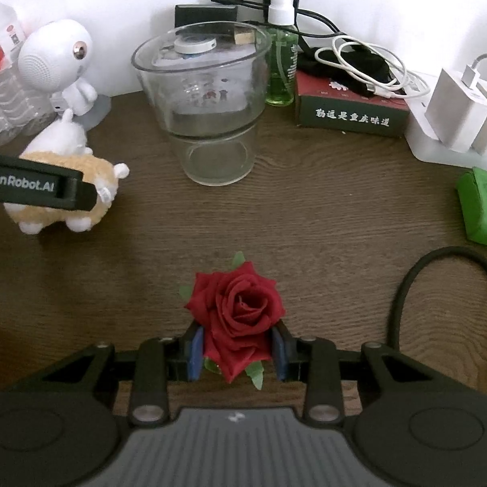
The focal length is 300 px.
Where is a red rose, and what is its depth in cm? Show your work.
Position in the image: (236, 306)
Edges: (222, 272), (256, 361)
Size in pixels = √((256 - 222)² + (361 - 272)²) = 95 px
Physical size ≈ 4.5 cm
Distance from the camera = focal length × physical size / size in pixels = 300 × 4.5 / 95 = 14.2 cm
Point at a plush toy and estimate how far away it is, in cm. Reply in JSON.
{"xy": [60, 144], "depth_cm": 21.3}
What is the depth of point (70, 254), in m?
0.212
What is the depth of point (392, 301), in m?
0.179
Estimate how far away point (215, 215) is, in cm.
21.9
